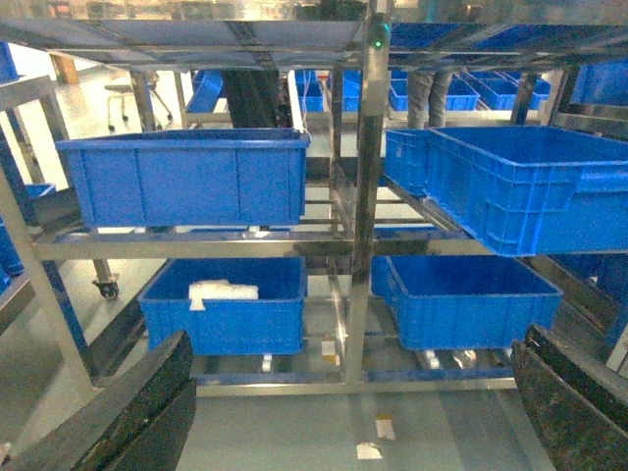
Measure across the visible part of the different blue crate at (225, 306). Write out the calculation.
Real size ~ 40.8 cm
Endpoints: (141, 306), (302, 306)
Size in pixels = 302 - 141 = 161 px
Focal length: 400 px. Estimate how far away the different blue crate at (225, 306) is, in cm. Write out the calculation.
Depth = focal length * real size / size in pixels = 400 * 40.8 / 161 = 101.4 cm
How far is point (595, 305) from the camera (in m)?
1.209
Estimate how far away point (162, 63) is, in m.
1.079
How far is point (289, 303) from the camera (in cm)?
101.4
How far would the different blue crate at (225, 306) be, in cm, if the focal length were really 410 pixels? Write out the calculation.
Depth = focal length * real size / size in pixels = 410 * 40.8 / 161 = 103.9 cm
